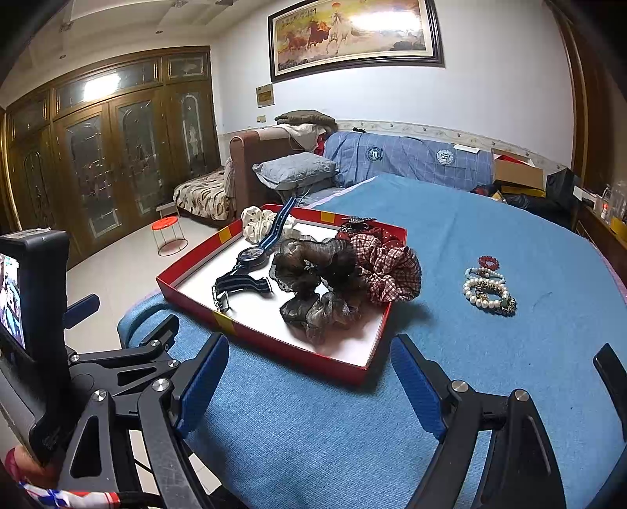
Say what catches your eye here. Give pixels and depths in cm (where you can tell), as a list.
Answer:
- blue-covered sofa (412, 156): 152.0 cm
- cardboard box (516, 172)
- grey pillow (293, 168): 163.8 cm
- tray (273, 340): 18.5 cm

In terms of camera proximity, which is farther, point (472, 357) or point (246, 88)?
point (246, 88)

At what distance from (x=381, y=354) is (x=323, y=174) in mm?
1798

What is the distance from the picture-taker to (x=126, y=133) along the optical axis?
210.7 centimetres

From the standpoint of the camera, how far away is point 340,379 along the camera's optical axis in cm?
18.2

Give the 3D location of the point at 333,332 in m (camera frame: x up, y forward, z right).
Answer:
(-0.058, 0.222, 0.024)

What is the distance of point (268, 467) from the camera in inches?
4.77

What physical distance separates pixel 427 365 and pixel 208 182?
2945 mm

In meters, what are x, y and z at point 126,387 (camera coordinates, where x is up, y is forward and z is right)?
(-0.058, 0.084, -0.091)

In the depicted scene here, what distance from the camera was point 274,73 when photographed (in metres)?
2.075

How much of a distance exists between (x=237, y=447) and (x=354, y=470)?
83 millimetres

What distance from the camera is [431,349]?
0.198 m

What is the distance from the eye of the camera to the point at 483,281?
0.842 ft

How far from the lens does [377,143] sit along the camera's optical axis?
1.689m

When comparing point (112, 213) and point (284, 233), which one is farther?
point (112, 213)

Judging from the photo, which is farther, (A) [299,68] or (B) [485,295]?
(A) [299,68]

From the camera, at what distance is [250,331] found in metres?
0.194

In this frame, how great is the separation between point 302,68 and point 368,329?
2.739m
